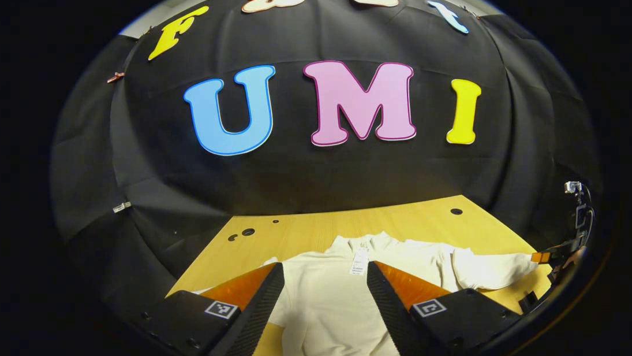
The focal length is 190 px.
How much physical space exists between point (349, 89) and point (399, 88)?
6.54 inches

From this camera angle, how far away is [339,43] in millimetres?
427

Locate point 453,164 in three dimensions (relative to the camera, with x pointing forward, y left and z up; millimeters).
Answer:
(598, -559, 67)

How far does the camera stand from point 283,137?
57.9cm

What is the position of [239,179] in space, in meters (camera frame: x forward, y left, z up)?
(0.660, 0.289, -0.005)

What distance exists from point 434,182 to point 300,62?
2.330 feet

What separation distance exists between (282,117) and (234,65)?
279 mm

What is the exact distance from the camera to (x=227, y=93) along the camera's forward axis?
0.50m

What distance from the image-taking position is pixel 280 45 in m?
0.43

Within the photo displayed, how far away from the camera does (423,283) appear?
9.2cm

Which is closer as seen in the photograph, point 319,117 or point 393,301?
point 393,301

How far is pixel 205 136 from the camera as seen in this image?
0.56 metres

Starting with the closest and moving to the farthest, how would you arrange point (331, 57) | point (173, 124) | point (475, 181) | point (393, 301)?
point (393, 301) → point (331, 57) → point (173, 124) → point (475, 181)

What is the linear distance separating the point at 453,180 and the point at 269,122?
771 millimetres

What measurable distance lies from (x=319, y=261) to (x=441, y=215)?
499 millimetres

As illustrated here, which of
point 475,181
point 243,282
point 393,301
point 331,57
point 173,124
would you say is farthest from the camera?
point 475,181

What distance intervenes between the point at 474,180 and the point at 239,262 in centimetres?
102.8

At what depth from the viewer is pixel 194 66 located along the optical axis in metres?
0.44

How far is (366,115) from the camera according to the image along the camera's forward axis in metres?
0.53

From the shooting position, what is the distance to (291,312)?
29.9 cm

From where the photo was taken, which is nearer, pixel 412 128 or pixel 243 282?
pixel 243 282

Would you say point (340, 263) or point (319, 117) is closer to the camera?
point (340, 263)

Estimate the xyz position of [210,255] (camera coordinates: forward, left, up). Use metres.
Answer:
(0.526, 0.380, -0.309)
